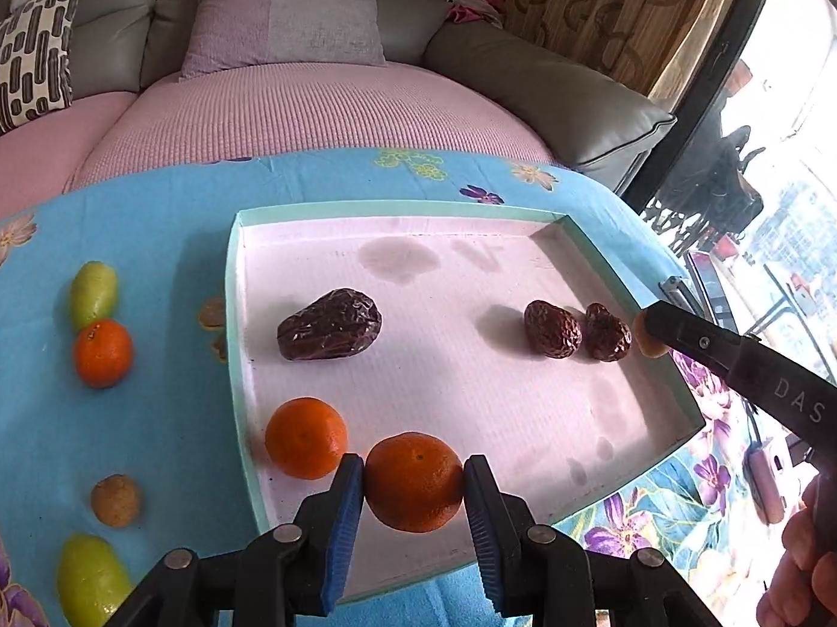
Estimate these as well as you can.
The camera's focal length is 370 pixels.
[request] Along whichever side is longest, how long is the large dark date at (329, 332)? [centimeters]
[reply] 5.4 cm.
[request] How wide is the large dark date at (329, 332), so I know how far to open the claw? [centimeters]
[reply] 3.4 cm.
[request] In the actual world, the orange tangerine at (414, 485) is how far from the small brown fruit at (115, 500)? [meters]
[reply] 0.131 m.
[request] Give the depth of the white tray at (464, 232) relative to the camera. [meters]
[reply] 0.290 m.
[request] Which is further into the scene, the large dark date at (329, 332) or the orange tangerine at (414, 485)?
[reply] The large dark date.
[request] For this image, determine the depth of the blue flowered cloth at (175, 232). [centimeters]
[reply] 22.3 cm.
